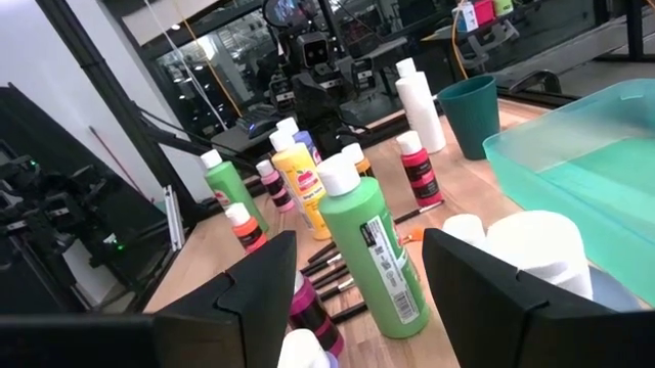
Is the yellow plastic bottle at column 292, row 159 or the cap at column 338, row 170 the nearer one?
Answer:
cap
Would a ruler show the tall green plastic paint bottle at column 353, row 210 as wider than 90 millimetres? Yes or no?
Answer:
No.
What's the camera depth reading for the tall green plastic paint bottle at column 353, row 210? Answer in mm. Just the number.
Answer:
228
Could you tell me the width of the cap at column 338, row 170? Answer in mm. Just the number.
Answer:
25
